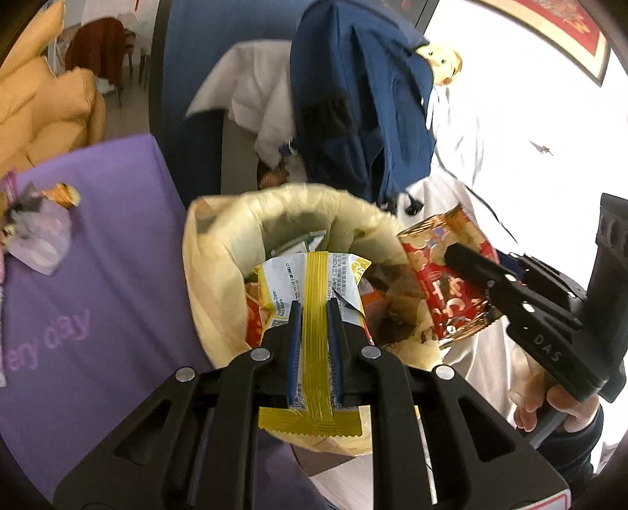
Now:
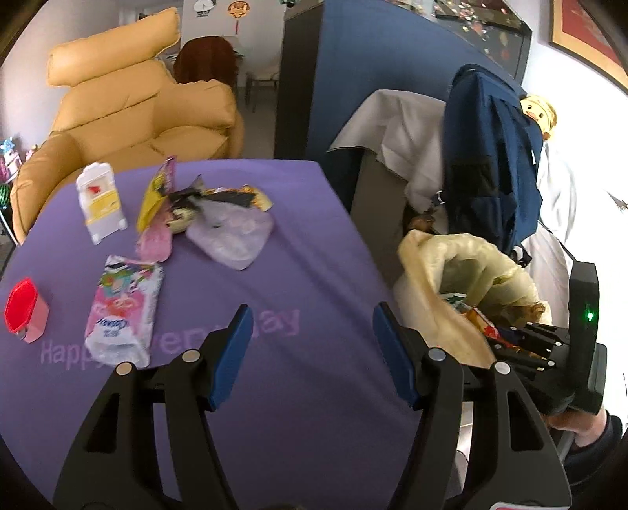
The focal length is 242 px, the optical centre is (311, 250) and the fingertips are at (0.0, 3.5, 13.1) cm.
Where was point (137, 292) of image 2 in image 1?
out of view
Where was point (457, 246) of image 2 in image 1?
[282, 200]
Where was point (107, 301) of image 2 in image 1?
out of view
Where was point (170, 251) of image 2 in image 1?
[4, 271]
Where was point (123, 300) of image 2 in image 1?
out of view
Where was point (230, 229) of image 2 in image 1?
[42, 234]
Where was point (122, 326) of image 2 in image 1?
out of view
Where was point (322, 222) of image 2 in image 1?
[132, 203]
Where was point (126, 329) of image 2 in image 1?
out of view
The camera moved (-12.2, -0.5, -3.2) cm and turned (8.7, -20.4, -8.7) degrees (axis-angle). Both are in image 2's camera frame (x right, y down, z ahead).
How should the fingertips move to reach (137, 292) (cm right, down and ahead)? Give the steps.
Match in image 1: out of view, so can't triangulate
Depth by eye ~ 17.2 cm
Right of the camera ~ -15.5 cm
Down from the camera ~ 3.8 cm
Offset = (right, down, depth) - fingertips = (-15.5, 3.8, 17.2) - (0.0, 3.5, 13.1) = (-15.5, 0.3, 4.1) cm
Would the fingertips close on that exact spot? no
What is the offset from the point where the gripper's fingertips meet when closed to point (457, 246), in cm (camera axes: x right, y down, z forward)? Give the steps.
Match in image 1: (282, 200)
Lens distortion: too large to triangulate
Depth by eye ~ 26.5 cm
Right of the camera ~ 18.4 cm
Down from the camera ~ -0.4 cm
Offset = (right, down, depth) - fingertips = (18.4, -0.4, 26.5) - (0.0, 3.5, 13.1) = (18.4, -3.9, 13.4) cm
Would the fingertips close on that exact spot? no
